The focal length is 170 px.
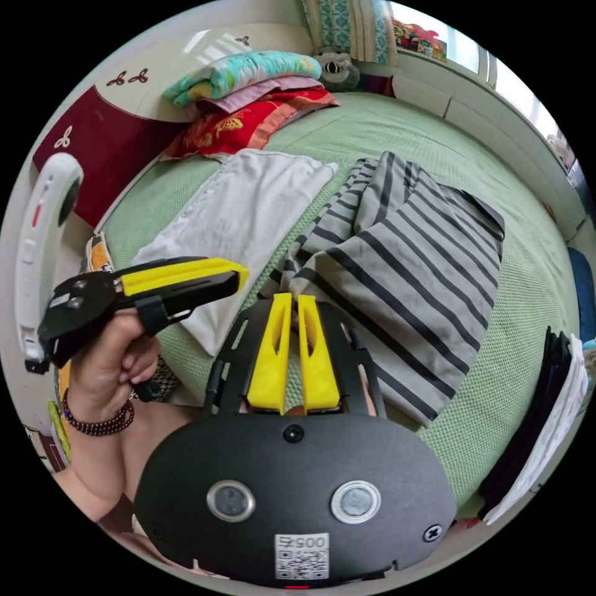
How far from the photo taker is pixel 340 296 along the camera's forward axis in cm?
15.9

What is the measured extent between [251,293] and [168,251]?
174 millimetres

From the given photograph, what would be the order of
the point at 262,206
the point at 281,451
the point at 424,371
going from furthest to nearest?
the point at 262,206 → the point at 424,371 → the point at 281,451

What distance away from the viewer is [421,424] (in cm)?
13.3

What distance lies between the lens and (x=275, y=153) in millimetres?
255

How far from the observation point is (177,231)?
23.5 cm

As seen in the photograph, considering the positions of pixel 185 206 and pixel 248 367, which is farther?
pixel 185 206

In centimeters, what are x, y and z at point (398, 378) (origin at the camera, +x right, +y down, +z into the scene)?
(10.2, 7.8, 15.2)

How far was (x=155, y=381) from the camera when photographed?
449mm

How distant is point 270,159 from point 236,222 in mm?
157

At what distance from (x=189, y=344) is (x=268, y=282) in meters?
0.140

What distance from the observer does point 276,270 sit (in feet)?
0.605

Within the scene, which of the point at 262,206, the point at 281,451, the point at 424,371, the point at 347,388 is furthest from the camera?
the point at 262,206

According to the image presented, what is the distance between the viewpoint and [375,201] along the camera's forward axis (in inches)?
6.47

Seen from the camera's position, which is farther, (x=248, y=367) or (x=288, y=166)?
(x=288, y=166)

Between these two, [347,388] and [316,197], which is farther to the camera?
[316,197]

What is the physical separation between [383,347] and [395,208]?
0.153 meters

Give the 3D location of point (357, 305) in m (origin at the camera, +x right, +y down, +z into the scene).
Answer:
(0.053, 0.003, 0.155)

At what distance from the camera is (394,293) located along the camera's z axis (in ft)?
0.485

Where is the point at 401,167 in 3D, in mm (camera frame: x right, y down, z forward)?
(147, -195, 180)

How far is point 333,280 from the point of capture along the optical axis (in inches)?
6.17

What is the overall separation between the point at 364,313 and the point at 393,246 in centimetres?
7.1
